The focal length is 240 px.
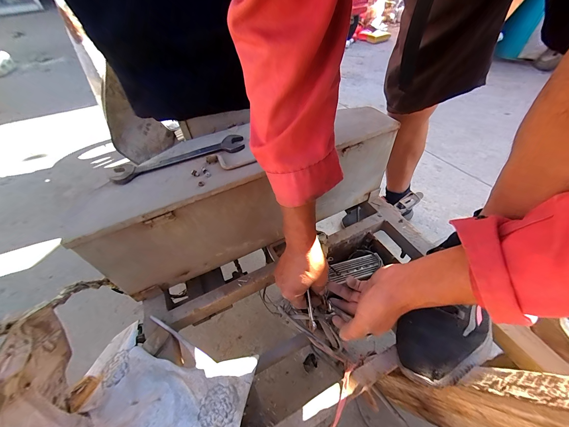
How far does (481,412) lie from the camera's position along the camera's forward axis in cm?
28.8

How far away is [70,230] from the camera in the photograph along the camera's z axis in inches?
34.47

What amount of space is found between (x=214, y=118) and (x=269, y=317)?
0.549m

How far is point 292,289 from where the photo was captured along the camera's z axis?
1.227ft

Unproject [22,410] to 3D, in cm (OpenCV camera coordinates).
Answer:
(-23.7, 17.8, 22.1)

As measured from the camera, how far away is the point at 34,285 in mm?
728

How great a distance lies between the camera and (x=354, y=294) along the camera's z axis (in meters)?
0.402

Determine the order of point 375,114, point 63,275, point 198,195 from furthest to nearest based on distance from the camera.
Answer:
point 63,275, point 375,114, point 198,195

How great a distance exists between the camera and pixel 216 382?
34.9 cm

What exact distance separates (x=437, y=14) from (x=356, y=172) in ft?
0.876

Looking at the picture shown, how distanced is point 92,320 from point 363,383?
0.720 m

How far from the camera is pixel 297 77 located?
259mm

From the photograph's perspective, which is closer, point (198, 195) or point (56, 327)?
point (56, 327)

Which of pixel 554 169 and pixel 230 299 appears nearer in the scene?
pixel 554 169

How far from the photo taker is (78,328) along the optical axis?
0.649m

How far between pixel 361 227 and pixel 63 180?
3.526 feet

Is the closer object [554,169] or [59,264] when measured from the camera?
[554,169]

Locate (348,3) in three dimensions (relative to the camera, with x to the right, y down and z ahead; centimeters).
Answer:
(6.5, -21.4, 24.8)

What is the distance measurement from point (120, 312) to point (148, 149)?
1.770ft

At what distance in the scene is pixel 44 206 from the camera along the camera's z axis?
2.777 ft

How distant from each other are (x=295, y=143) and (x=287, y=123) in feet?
0.085

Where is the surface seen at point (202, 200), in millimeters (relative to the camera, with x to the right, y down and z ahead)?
(-123, -19, 365)

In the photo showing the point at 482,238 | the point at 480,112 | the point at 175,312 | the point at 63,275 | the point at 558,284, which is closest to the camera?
the point at 558,284
